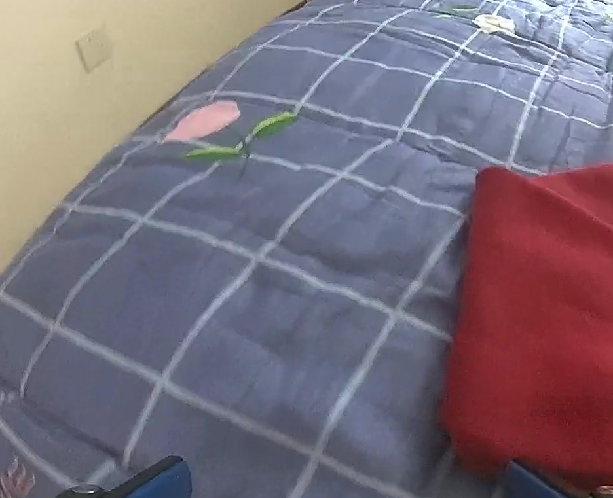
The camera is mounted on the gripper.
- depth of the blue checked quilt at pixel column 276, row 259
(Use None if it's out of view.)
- Approx. 21.9 cm.
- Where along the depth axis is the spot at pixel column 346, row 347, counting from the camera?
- Approx. 18.8 cm.
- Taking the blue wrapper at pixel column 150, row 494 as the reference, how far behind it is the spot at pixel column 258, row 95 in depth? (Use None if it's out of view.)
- None
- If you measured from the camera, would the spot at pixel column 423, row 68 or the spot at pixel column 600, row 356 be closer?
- The spot at pixel column 600, row 356.
